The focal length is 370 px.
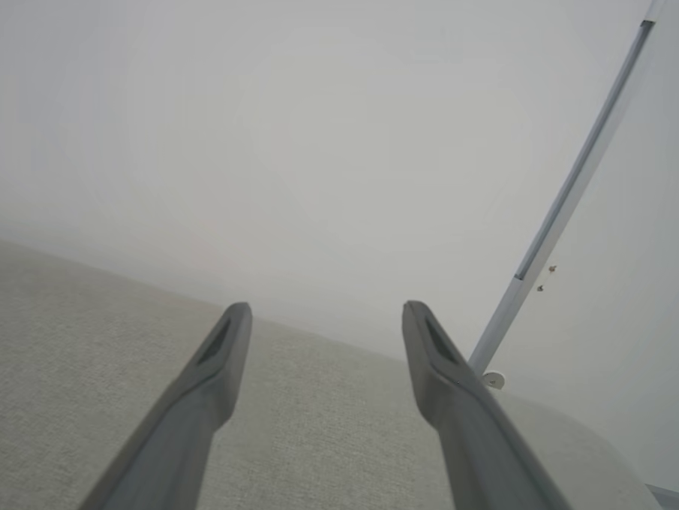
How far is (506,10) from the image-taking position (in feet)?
1.446

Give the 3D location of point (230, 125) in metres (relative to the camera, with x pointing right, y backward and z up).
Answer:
(-0.146, -0.485, 0.173)

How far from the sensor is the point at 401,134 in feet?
1.597

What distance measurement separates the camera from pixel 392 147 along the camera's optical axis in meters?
0.493

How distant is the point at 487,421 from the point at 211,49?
517mm

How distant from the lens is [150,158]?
0.504 m

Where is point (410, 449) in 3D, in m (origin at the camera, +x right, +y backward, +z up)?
(0.060, -0.318, -0.165)

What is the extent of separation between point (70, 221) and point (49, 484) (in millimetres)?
463

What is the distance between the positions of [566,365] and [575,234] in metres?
0.236

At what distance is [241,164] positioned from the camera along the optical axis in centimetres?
50.4

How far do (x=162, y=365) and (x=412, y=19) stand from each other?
1.543 feet

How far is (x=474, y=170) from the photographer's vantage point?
0.503 metres

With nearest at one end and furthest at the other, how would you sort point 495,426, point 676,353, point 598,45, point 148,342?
point 495,426 < point 148,342 < point 598,45 < point 676,353

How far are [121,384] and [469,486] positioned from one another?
0.297 m

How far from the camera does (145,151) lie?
0.500m

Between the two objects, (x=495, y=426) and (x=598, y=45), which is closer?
(x=495, y=426)

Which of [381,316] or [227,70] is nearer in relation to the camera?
[227,70]

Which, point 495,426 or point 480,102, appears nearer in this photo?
point 495,426

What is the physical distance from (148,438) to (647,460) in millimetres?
984

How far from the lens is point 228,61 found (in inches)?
17.98

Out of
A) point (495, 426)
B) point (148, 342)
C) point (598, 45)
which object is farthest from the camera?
point (598, 45)

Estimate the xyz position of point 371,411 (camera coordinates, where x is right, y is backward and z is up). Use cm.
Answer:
(3.0, -34.7, -14.5)

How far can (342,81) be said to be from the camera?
0.465 m
